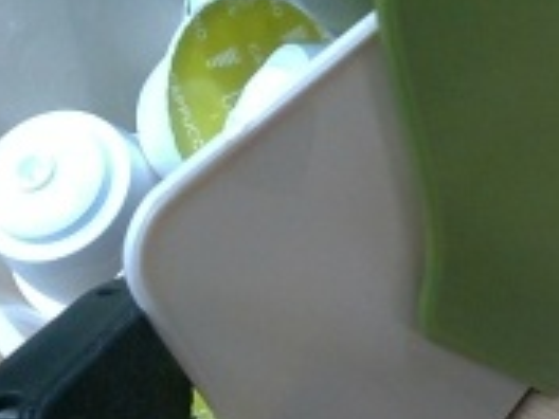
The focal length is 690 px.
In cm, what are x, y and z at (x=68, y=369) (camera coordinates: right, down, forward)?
(-1.9, 1.5, 6.5)

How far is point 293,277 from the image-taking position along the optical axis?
0.088m

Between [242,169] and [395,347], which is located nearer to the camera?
[242,169]

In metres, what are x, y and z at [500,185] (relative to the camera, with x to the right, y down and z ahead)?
(0.037, -0.004, 0.113)

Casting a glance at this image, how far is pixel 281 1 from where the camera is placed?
0.166m

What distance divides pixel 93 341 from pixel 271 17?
111mm

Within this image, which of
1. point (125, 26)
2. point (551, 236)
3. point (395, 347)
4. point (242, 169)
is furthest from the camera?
point (125, 26)

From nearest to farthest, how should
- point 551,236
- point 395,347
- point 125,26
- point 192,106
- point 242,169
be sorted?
point 242,169 < point 395,347 < point 551,236 < point 192,106 < point 125,26

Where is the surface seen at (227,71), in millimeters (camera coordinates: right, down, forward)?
(-11, -30, 161)

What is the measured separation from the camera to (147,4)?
0.204 m

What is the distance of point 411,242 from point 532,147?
0.028 m

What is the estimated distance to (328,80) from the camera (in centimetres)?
8.1

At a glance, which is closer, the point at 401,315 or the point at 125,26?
the point at 401,315

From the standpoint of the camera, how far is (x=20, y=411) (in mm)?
59

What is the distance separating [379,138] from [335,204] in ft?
0.038

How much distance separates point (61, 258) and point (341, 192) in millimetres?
84

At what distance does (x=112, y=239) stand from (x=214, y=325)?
0.248 ft

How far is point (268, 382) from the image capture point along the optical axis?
3.64 inches

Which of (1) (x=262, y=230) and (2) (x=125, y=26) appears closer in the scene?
(1) (x=262, y=230)

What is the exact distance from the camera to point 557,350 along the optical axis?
0.498ft

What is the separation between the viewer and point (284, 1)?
0.547ft

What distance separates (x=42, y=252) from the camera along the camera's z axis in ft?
0.502
